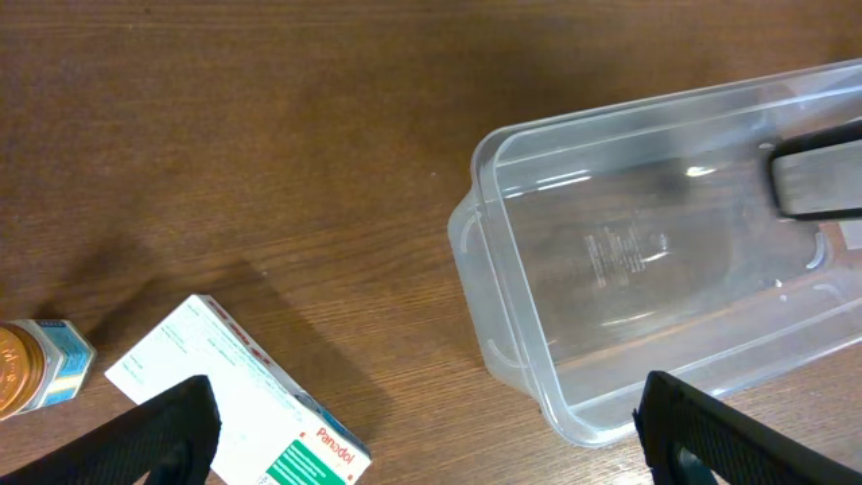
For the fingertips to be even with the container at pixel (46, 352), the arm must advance 7.3 cm.
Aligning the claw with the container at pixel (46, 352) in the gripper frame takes 16.3 cm to the left and 5.0 cm down.
